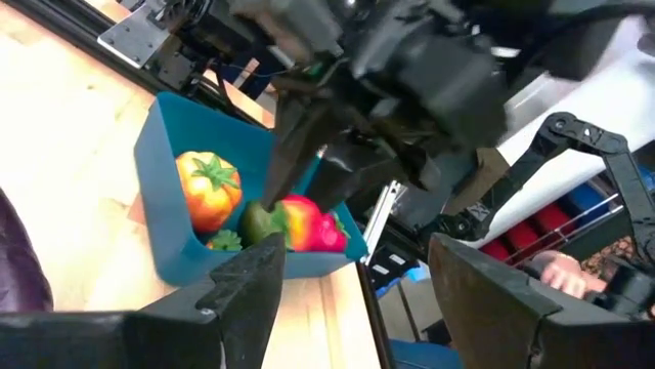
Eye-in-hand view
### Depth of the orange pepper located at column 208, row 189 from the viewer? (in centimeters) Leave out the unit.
29.2

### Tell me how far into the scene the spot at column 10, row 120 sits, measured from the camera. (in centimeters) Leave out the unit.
26.8

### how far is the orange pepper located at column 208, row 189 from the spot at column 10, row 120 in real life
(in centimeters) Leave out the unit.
16.5

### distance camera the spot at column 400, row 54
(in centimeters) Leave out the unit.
18.3

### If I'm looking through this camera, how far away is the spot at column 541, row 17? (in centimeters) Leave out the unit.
17.0

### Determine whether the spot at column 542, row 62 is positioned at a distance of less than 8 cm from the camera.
no

